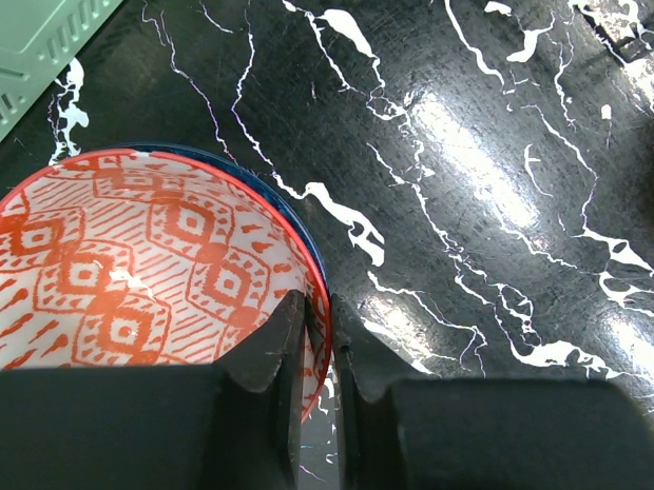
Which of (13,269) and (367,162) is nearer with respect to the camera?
(13,269)

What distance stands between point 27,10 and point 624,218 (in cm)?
26.1

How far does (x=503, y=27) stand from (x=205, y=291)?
171 mm

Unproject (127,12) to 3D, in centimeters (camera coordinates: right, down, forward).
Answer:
(-8.4, -9.8, 17.2)

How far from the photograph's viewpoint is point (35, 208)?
0.438 ft

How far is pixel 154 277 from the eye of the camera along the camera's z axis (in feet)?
0.570

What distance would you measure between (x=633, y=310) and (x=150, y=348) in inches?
9.23

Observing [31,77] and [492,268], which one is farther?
[492,268]

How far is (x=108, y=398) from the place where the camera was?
0.032m

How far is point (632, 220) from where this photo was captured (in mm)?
197

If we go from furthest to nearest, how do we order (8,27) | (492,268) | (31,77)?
(492,268) → (31,77) → (8,27)

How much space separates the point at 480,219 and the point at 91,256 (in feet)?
0.559

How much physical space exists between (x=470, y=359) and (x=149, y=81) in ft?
0.674

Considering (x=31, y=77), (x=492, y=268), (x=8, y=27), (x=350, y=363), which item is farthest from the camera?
(x=492, y=268)

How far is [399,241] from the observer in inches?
7.81

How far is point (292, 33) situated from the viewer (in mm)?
175

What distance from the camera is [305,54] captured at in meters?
0.177

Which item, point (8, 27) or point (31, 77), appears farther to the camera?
point (31, 77)

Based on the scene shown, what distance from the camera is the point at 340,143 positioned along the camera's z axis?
0.187 meters

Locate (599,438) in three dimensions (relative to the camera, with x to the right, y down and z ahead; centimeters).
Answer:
(2.1, 1.5, 3.1)

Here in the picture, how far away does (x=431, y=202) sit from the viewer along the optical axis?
0.194m

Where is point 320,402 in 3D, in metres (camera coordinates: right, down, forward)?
(-0.004, 0.085, 0.220)
